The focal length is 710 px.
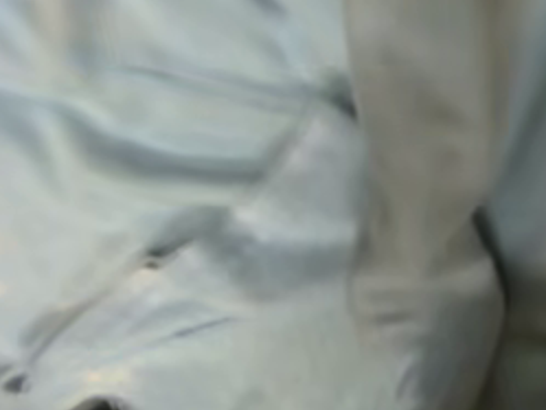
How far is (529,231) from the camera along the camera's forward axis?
192mm

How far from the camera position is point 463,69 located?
0.177m

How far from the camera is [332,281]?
242mm

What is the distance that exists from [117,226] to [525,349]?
5.57 inches

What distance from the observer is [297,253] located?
239 millimetres

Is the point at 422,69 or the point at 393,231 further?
the point at 393,231

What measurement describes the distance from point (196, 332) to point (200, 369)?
1.5 centimetres

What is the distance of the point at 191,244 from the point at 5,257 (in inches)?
3.24

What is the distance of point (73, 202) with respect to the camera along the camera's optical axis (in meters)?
0.257

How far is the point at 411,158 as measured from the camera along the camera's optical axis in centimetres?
18.9

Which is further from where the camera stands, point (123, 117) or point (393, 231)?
point (123, 117)

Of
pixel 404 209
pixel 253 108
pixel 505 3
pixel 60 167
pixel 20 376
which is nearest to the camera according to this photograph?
pixel 505 3

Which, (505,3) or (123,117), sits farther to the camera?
(123,117)

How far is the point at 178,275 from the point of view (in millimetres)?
250

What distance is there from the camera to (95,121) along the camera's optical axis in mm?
243

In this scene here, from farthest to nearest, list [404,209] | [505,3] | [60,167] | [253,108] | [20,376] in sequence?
1. [20,376]
2. [60,167]
3. [253,108]
4. [404,209]
5. [505,3]

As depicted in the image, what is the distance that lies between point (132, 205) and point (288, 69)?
0.241 feet

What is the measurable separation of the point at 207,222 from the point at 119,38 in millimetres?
65

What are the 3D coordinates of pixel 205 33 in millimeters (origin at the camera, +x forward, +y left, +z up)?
(214, 20, 51)

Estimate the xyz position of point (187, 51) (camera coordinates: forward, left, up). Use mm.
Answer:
(218, 25, 47)

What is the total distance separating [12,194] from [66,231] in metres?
0.023

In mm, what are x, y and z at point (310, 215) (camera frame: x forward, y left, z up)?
(235, -13, -3)

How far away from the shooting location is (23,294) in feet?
0.945
